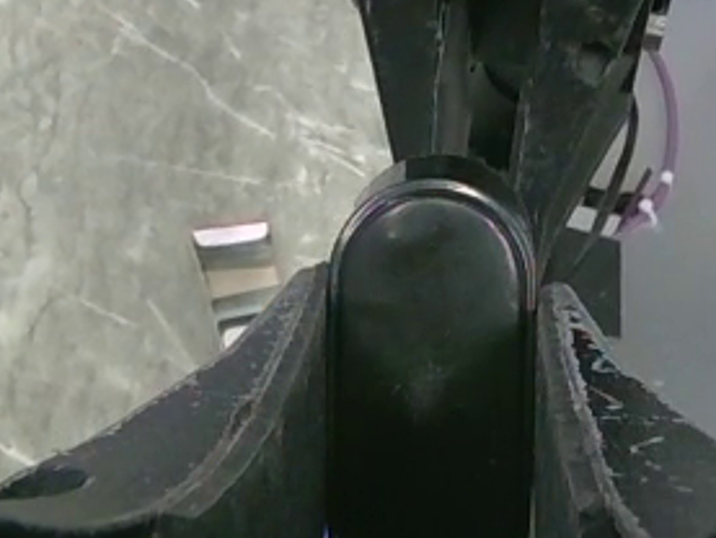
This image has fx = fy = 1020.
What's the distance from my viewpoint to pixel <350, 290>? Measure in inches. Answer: 5.1 inches
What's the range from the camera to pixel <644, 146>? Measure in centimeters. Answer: 63.2 centimeters
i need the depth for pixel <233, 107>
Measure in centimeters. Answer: 57.6 centimeters
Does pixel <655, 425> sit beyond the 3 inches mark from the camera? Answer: yes
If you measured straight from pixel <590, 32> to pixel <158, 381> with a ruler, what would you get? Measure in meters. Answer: 0.337 meters
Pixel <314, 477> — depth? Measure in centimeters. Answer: 8.1 centimeters
